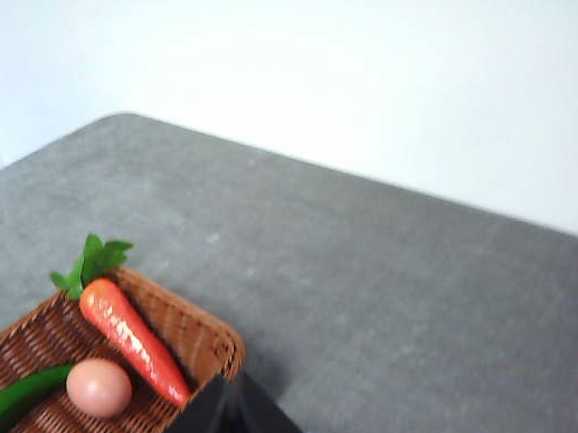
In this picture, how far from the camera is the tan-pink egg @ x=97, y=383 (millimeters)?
About 402 millimeters from the camera.
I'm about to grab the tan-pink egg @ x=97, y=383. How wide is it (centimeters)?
It measures about 5.5 centimeters.
